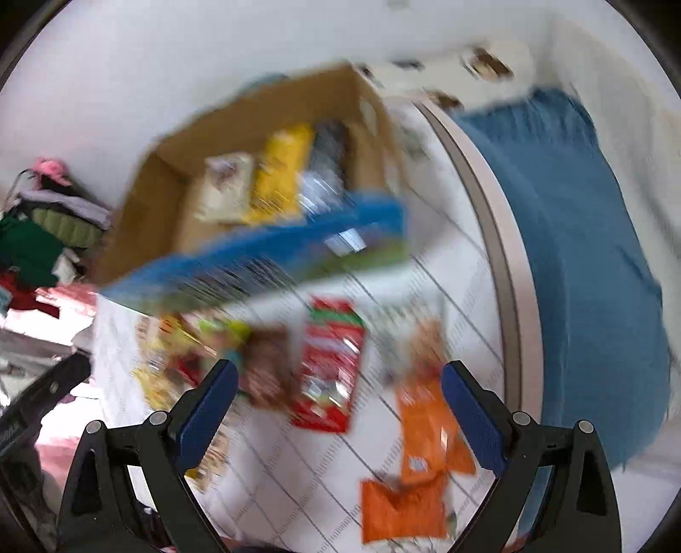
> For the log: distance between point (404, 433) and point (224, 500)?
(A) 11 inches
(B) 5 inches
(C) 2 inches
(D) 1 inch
A
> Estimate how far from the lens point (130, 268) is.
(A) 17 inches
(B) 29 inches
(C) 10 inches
C
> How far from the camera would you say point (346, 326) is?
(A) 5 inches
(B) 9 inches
B
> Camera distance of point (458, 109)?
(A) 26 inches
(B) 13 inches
A
